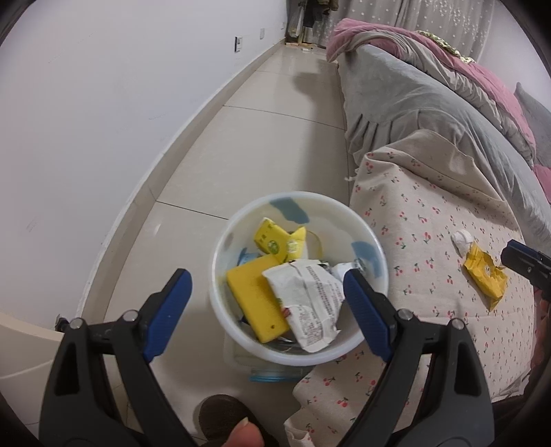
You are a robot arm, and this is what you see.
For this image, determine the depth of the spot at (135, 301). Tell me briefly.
I'd estimate 16.5 in.

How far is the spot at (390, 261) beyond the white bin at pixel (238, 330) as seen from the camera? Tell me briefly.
Approximately 1.5 in.

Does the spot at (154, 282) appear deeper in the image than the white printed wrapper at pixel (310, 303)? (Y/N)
Y

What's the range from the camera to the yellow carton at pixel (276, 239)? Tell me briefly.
9.2 in or so.

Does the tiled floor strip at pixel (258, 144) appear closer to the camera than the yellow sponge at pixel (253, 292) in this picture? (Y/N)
N

